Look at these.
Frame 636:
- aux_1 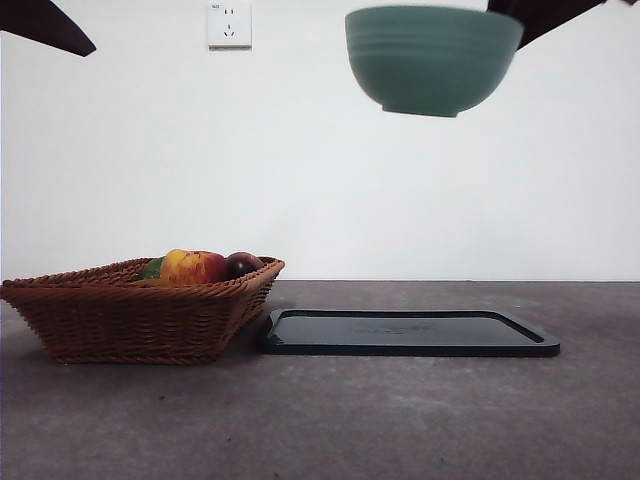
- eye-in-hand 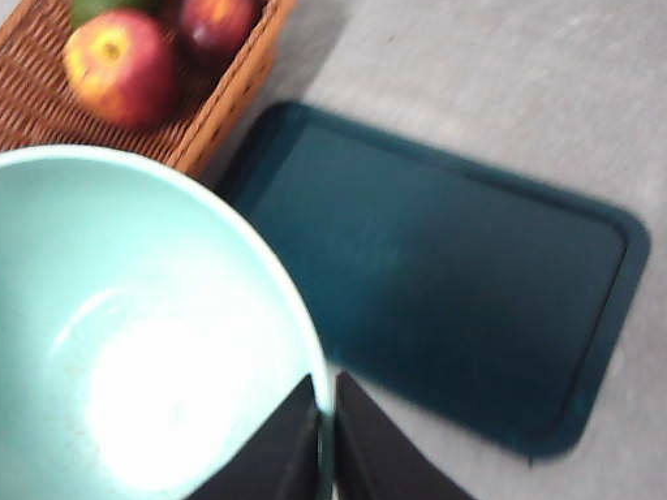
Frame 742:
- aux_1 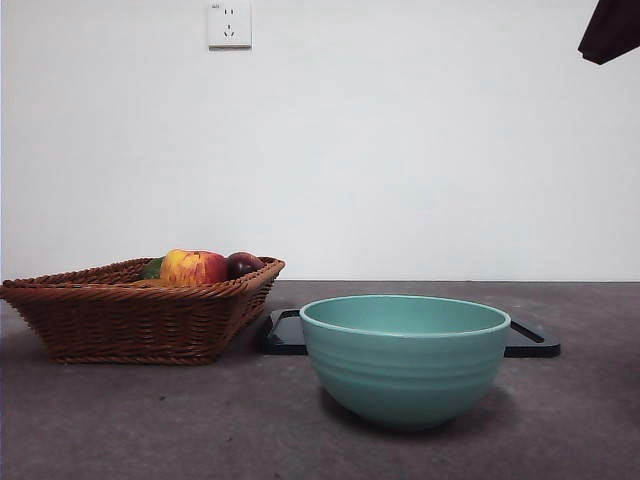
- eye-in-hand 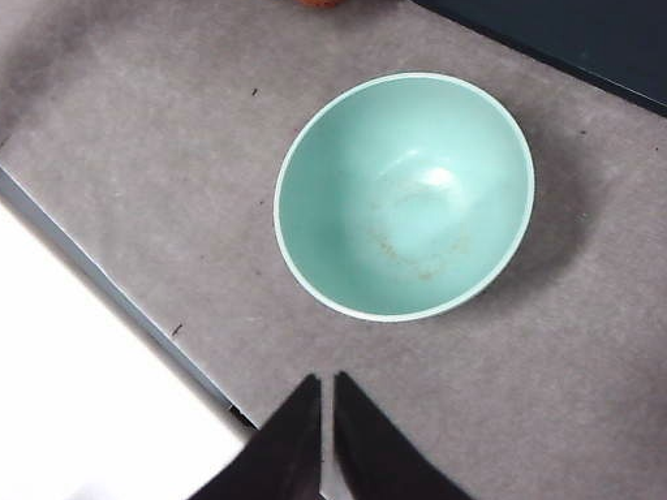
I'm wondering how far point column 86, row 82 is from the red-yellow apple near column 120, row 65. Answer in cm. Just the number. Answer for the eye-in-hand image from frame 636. 2.5
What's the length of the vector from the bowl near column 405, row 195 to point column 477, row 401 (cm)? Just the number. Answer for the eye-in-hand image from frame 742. 11.2
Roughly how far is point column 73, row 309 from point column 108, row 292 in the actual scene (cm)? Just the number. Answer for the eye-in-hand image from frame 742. 2.5
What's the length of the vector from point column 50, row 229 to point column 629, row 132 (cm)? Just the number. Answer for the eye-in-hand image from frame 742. 36.1
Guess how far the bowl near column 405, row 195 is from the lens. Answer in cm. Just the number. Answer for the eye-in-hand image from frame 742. 31.9
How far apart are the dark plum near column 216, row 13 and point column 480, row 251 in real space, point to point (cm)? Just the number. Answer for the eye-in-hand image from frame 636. 22.9
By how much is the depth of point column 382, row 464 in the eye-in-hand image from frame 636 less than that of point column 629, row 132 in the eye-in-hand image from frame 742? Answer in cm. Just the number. 21.1
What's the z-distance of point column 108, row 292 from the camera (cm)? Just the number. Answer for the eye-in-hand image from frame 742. 37.3
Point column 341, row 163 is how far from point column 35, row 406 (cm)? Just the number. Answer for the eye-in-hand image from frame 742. 24.2
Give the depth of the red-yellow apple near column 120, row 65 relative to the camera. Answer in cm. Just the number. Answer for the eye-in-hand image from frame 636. 37.4
